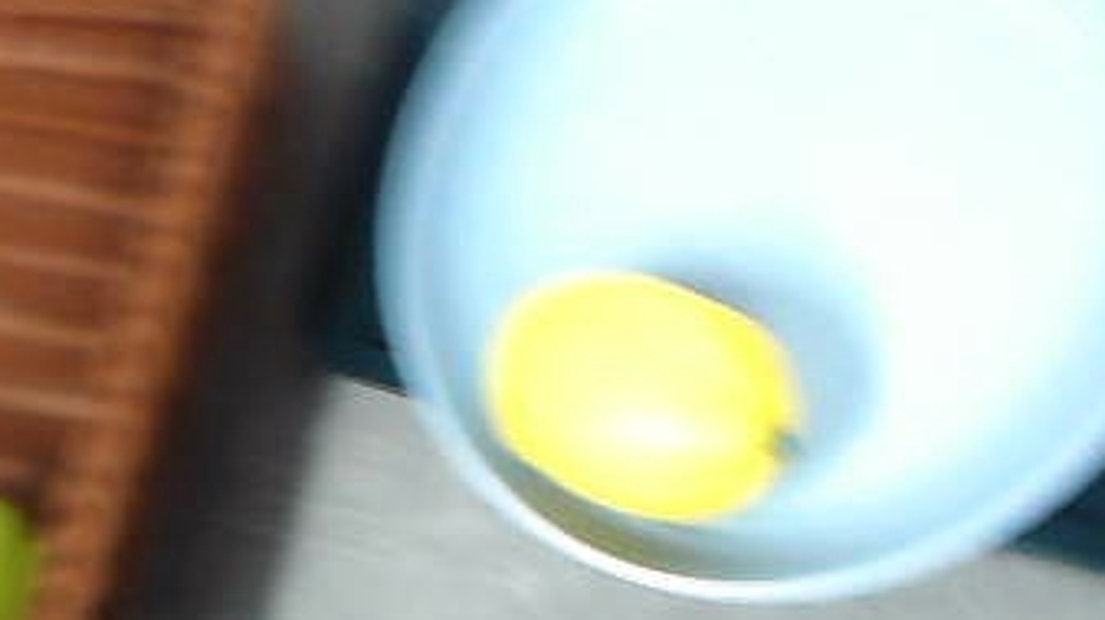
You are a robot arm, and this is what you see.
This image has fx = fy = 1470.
### I'd like to know the distance between the lemon at (647, 398) and the plate at (932, 67). Round it. Reply in plain English.
distance from the lemon to the plate is roughly 12 cm

### What's the camera's distance to the lemon? Round it. Reply in plain English.
The camera is separated from the lemon by 32 cm.

### The lemon: how long? Round it. Reply in plain English.
Measured along its longest side, the lemon is about 8 cm.

### Width across the lemon, please. Round it. Reply in plain English.
The width of the lemon is 5 cm.

